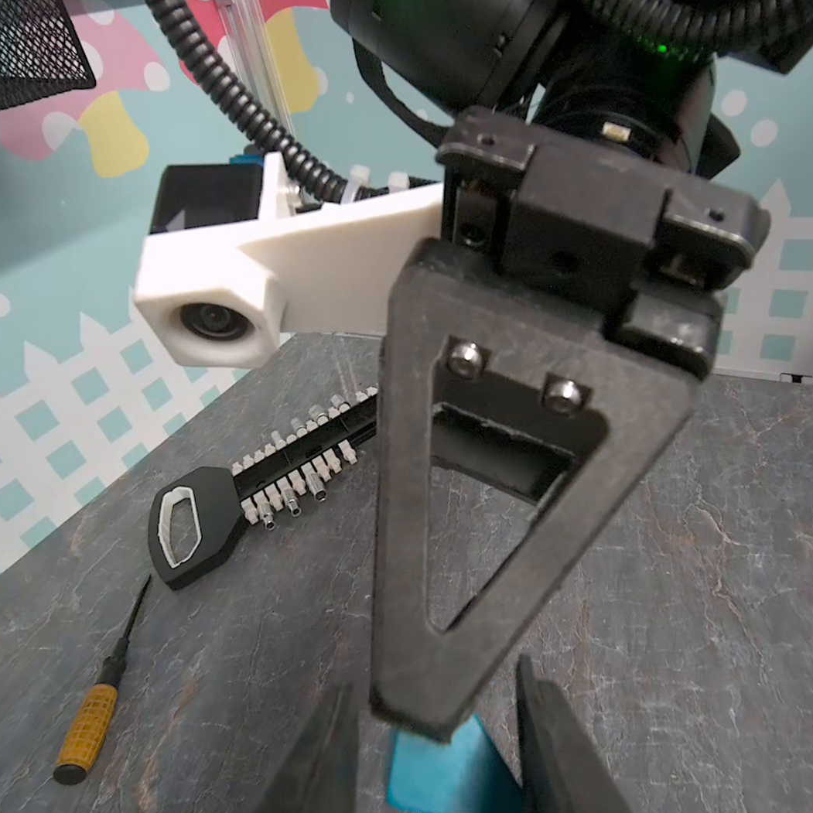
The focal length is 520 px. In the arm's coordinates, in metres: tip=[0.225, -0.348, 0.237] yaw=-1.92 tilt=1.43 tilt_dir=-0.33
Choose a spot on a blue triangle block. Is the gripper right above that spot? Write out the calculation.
Blue triangle block: pixel (450, 781)
Going straight down, the gripper lands at: (429, 718)
Gap right in the picture ≈ 0.002 m
Gap up in the picture ≈ -0.007 m
Picture right, in the arm's axes = (cos(yaw), sin(yaw)) = (cos(-1.92), sin(-1.92)) = (-0.342, -0.940)
Picture up, in the arm's axes = (-sin(yaw), cos(yaw)) = (0.940, -0.342)
Move = gap right × picture right + gap up × picture up = 0.002 × (-0.342, -0.940) + (-0.007) × (0.940, -0.342) = (-0.007, 0.001) m
Goal = tip + move = (0.225, -0.348) + (-0.007, 0.001) = (0.218, -0.347) m
Distance to move = √((-0.007)² + 0.001²) = 0.007 m
Lined up (within 0.02 m)? 0.007 < 0.02, so yes
